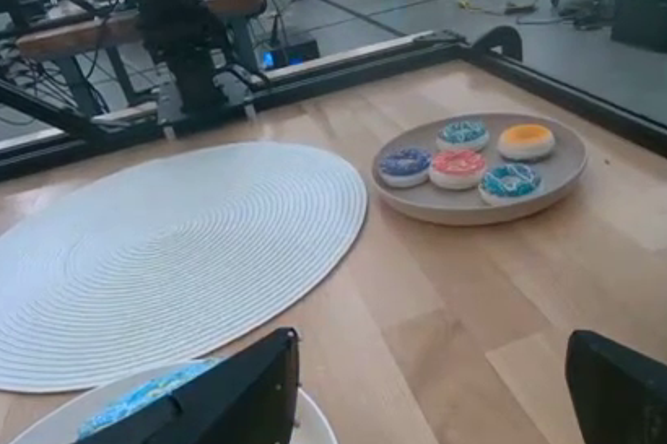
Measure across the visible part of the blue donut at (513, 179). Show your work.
Actual size ~ 4.4 cm
Edge pixels: (483, 180), (539, 180)
Size in the image = 539 - 483 = 56 px
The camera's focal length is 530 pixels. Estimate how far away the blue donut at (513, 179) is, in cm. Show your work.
Depth = focal length * actual size / size in the image = 530 * 4.4 / 56 = 41.6 cm
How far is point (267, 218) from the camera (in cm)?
46.8
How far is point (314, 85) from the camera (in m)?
0.723
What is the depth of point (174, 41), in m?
0.632
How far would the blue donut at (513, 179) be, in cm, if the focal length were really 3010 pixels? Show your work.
Depth = focal length * actual size / size in the image = 3010 * 4.4 / 56 = 236.5 cm
